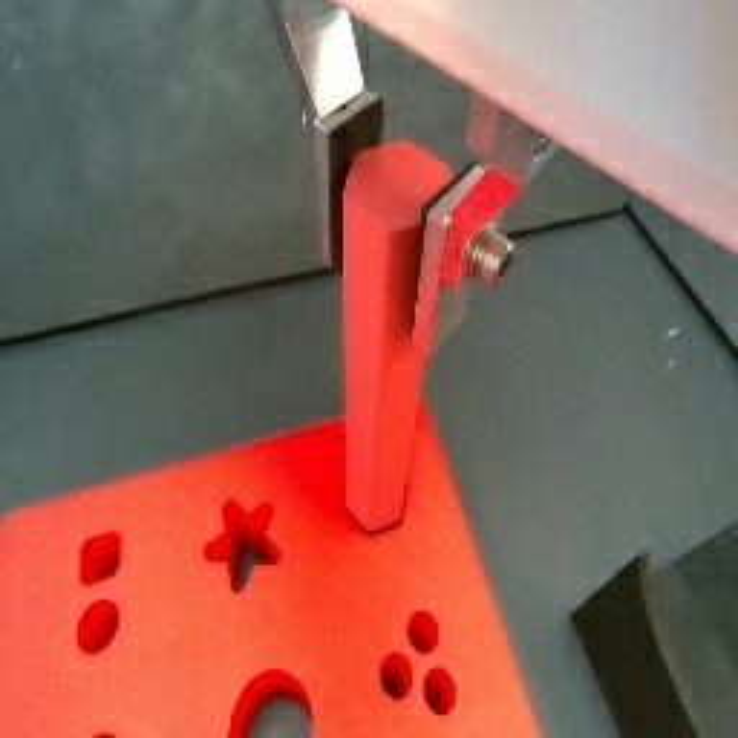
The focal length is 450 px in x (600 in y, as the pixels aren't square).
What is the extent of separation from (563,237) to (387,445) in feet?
1.098

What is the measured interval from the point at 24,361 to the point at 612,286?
48.9 cm

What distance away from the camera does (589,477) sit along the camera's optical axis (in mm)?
317

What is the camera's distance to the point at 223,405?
0.324 m

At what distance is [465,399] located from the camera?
1.121 feet

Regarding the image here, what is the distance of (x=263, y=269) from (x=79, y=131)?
0.491ft

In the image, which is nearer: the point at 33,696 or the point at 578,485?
the point at 33,696

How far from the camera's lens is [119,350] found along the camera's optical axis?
34.0cm

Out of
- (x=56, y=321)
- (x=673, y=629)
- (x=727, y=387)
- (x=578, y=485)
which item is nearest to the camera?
(x=673, y=629)

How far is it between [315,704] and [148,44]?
34.7 cm

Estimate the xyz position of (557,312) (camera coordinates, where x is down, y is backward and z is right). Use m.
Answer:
(-0.039, -0.392, 0.172)

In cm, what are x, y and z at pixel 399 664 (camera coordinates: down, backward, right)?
(10.3, -21.2, 1.8)

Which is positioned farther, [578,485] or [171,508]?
[578,485]

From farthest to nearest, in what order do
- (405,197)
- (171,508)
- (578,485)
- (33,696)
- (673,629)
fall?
(578,485)
(673,629)
(171,508)
(33,696)
(405,197)

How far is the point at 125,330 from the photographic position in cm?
34.9

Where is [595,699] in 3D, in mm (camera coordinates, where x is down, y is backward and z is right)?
(138, -251, 132)

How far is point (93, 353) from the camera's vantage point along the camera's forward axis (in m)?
0.337

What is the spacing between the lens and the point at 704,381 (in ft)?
1.201

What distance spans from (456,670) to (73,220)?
34.1 cm

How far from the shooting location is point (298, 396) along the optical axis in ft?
1.090

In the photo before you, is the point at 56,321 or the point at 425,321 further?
the point at 56,321

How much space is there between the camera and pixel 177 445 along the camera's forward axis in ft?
1.006

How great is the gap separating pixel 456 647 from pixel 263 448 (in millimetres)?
126
